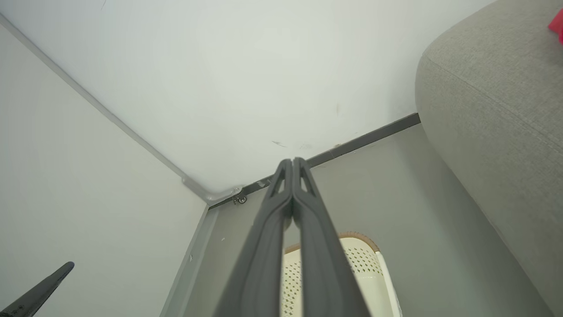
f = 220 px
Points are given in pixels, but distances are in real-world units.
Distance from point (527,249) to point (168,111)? 105.2cm
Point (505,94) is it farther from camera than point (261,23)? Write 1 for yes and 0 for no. 0
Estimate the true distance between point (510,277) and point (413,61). 59.8cm
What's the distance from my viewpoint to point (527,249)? 27.4cm
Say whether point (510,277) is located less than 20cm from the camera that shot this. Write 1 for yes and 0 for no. 0
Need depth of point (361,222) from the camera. 67.8cm
